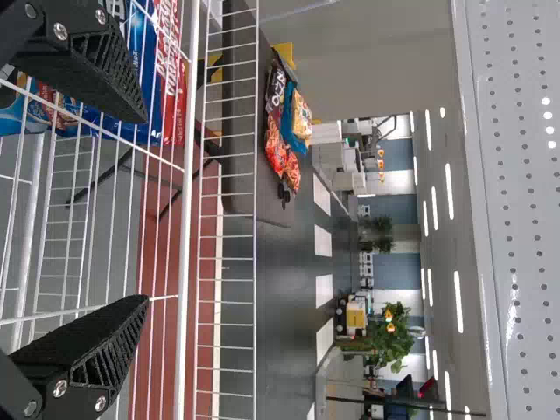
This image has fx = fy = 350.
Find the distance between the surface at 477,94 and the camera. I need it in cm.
It's about 37cm away.
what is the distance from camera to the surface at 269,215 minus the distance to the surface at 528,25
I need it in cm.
Something like 97cm.
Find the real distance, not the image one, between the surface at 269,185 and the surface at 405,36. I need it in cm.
It comes to 87cm.
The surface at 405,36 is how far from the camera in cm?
Approximately 147cm.
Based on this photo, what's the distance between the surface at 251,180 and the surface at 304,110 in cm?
I'd say 50cm.
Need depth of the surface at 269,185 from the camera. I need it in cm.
It's 136cm away.
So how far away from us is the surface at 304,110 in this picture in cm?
Around 149cm.
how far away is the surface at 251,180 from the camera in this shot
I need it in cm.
117cm, roughly.
